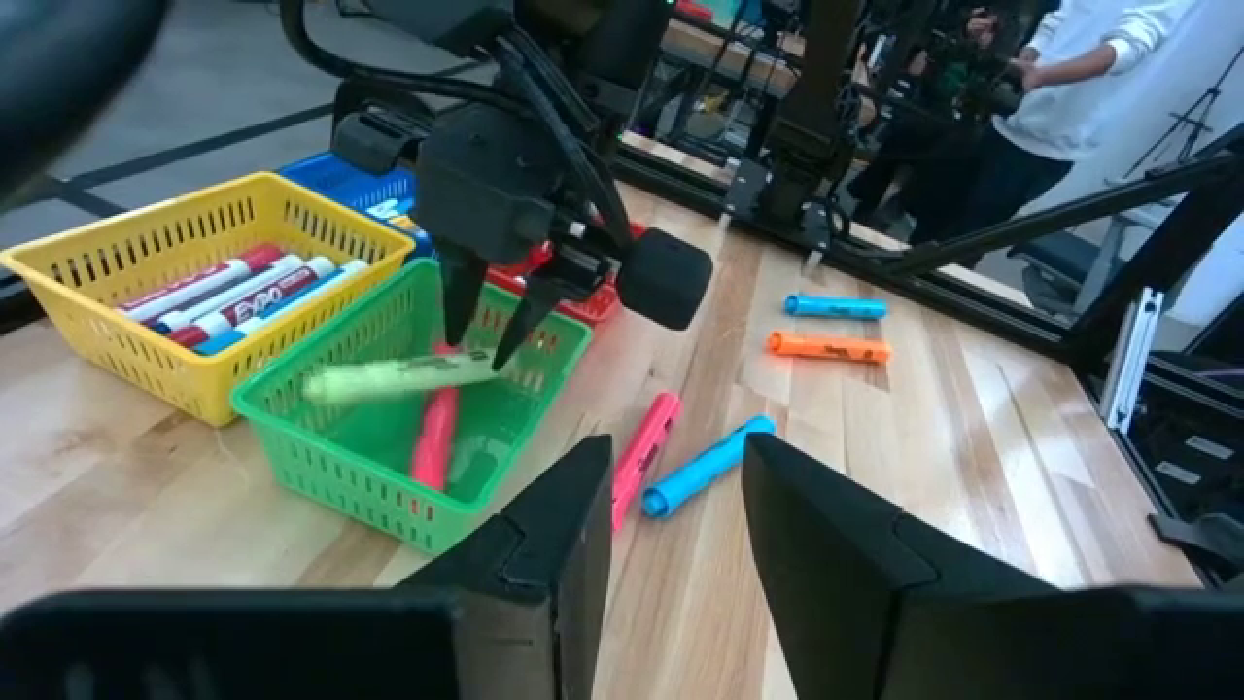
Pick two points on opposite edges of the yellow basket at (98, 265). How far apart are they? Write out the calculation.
True size ≈ 14.7 cm
Edges: (89, 360), (287, 181)
Size in the image = sqrt((287 - 89)^2 + (360 - 181)^2) = 267 px
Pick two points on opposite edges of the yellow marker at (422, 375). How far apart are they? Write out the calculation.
True size ≈ 9.2 cm
Edges: (303, 389), (490, 368)
Size in the image = sqrt((490 - 303)^2 + (389 - 368)^2) = 188 px
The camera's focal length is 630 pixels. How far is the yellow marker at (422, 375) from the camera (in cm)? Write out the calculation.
Depth = focal length * true size / size in the image = 630 * 9.2 / 188 = 30.8 cm
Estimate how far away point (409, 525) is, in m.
0.270
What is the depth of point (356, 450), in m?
0.317
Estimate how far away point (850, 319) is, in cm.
60.9
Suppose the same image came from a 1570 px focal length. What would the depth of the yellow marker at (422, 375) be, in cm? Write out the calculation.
Depth = focal length * true size / size in the image = 1570 * 9.2 / 188 = 76.8 cm
